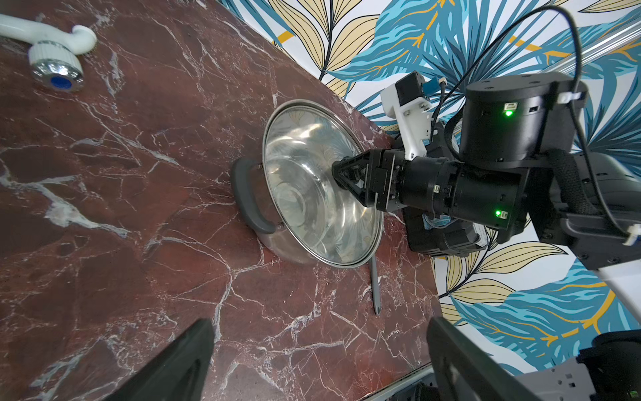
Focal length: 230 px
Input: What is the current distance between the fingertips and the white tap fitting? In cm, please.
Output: 34.8 cm.
